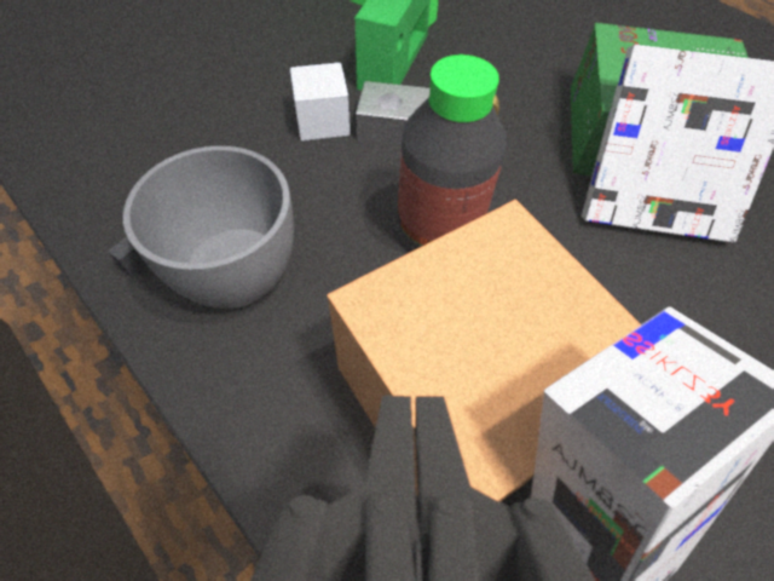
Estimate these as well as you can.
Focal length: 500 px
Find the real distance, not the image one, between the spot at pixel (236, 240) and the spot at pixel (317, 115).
roughly 10.7 centimetres
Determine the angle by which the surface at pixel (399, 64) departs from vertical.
roughly 0 degrees
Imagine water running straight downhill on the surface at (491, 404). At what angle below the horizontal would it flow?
roughly 0 degrees
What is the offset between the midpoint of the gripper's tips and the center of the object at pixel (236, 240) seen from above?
roughly 15.5 centimetres
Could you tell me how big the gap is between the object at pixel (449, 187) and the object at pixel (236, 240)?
roughly 6.0 centimetres
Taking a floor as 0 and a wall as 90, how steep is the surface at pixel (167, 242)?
roughly 75 degrees
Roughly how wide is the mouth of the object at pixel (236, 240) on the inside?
roughly 7.4 centimetres
